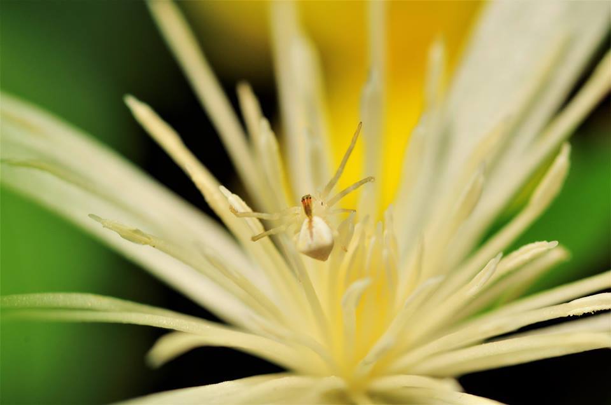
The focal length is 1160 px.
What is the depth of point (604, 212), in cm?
8.6
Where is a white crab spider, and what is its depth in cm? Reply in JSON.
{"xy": [312, 214], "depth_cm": 6.7}
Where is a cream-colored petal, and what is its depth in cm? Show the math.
Location: (251, 392)
Edge pixels: (125, 402), (340, 384)
Apparent span = √((340 - 125)² + (402 - 384)²) = 216 px
Real span ≈ 1.3 cm
Distance from the camera = focal length × real span / apparent span = 1160 × 1.3 / 216 = 7.0 cm
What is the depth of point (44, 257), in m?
0.08
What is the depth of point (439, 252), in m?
0.08
